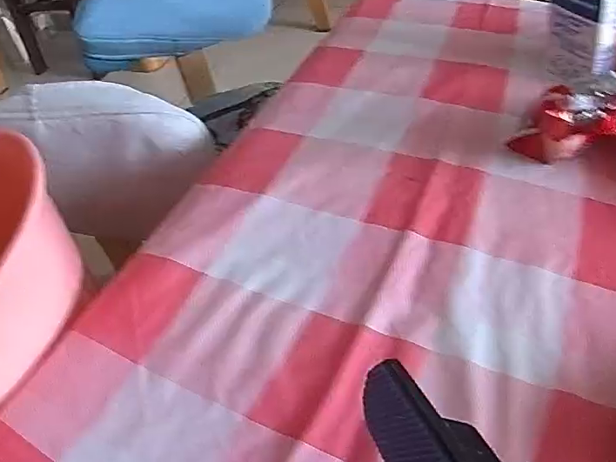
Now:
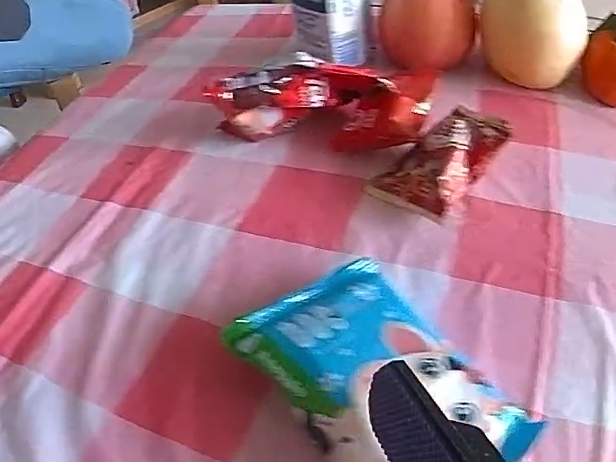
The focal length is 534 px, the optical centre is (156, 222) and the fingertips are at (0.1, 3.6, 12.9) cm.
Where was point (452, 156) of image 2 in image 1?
out of view
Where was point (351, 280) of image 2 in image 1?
out of view
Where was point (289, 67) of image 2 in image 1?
out of view
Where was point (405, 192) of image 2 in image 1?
out of view
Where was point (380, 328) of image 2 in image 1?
out of view
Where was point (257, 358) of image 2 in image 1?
out of view
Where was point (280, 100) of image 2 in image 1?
[603, 126]
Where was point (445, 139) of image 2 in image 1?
out of view
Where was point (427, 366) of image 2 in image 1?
out of view
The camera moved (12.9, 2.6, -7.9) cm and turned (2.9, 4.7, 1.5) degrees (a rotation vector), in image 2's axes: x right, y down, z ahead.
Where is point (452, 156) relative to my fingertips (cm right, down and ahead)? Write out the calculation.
Same point in image 1: out of view, so can't triangulate
Depth ≈ 23.3 cm
Right of the camera ≈ 14.6 cm
Down from the camera ≈ -3.3 cm
Offset = (right, down, depth) − fingertips = (14.6, -3.3, 23.3) − (0.1, 3.6, 12.9) = (14.5, -6.9, 10.4) cm
Would the fingertips close on that exact spot? no
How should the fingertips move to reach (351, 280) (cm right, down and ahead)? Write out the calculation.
Same point in image 1: out of view, so can't triangulate
Depth ≈ 20.8 cm
Right of the camera ≈ 8.0 cm
Down from the camera ≈ 2.4 cm
Offset = (right, down, depth) − fingertips = (8.0, 2.4, 20.8) − (0.1, 3.6, 12.9) = (7.9, -1.2, 7.9) cm
Would the fingertips close on that exact spot? no
